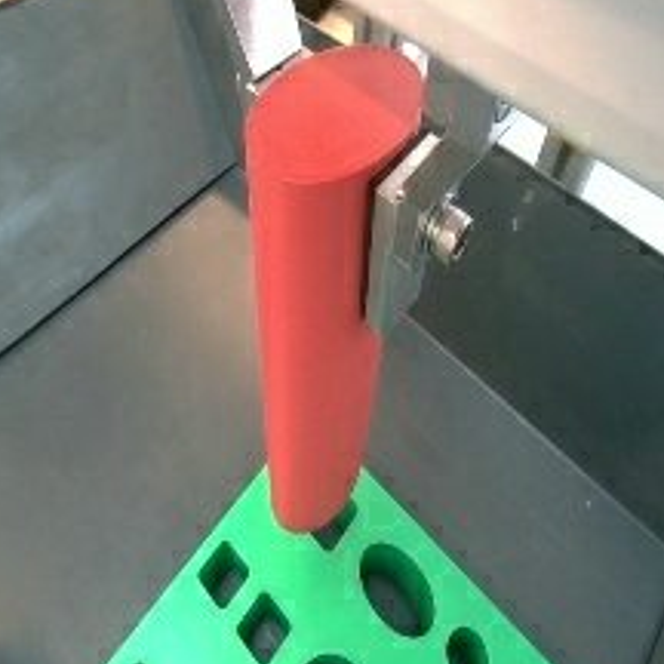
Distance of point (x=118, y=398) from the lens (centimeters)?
about 42.9 cm

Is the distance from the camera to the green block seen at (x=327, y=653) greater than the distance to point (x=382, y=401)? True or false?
false

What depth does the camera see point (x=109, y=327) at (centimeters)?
about 46.5 cm

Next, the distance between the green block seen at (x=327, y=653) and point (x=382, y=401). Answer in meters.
about 0.187 m

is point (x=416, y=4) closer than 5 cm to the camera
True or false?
false

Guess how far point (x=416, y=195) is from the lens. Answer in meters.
about 0.108 m

